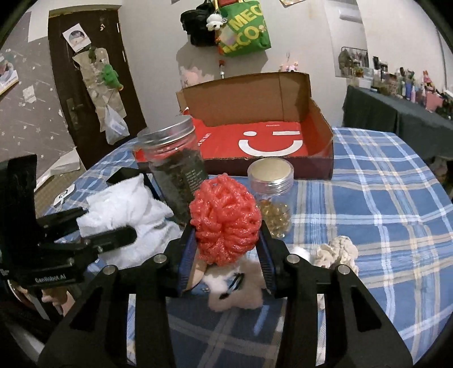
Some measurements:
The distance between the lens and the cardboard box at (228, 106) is 46.2 centimeters.
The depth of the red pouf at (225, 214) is 9.1 centimeters.
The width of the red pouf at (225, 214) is 3.8 centimeters.
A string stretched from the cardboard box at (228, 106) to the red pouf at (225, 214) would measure 43.5 centimeters.
